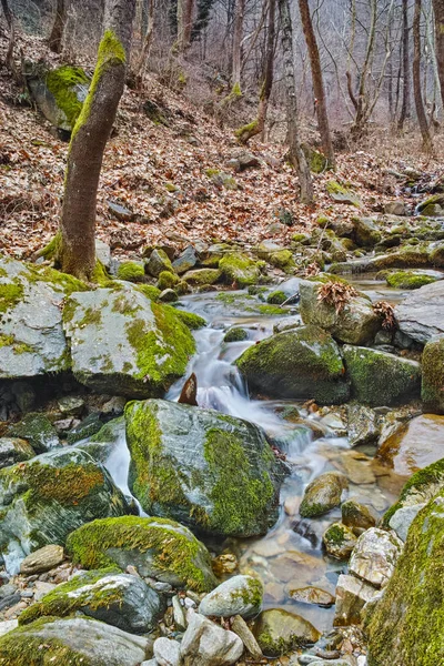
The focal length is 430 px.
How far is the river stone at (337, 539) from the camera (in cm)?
338.3
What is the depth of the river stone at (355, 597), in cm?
271.5
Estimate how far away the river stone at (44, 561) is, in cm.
315.8
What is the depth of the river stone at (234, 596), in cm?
268.0
